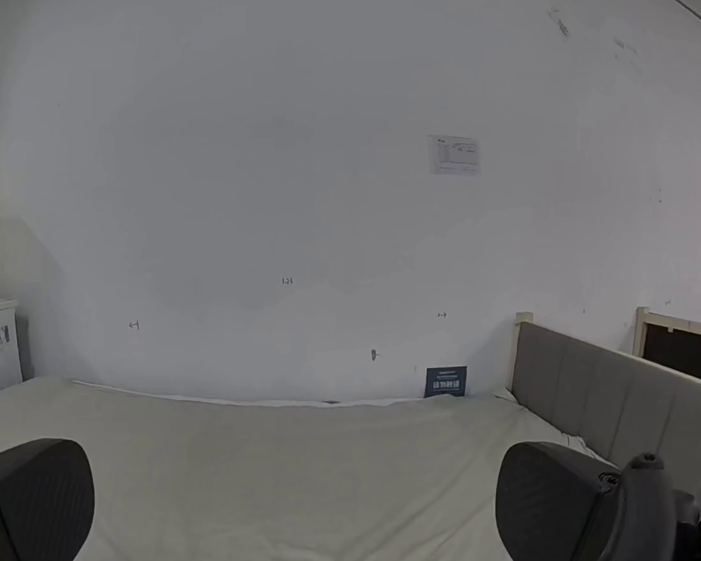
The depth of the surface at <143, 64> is 123 centimeters.
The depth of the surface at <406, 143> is 137 centimeters.
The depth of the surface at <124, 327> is 130 centimeters.
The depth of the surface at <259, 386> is 136 centimeters.
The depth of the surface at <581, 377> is 94 centimeters.
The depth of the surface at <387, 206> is 138 centimeters.
